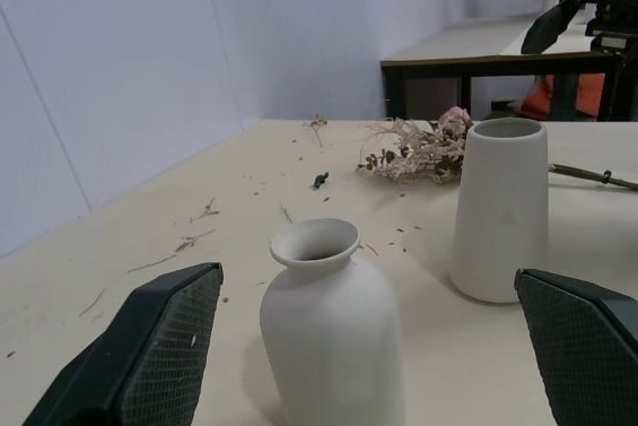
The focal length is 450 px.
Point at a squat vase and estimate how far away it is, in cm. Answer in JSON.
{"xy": [333, 353], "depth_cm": 20.9}
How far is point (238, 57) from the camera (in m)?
0.835
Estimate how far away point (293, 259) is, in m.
0.212
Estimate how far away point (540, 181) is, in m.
0.303
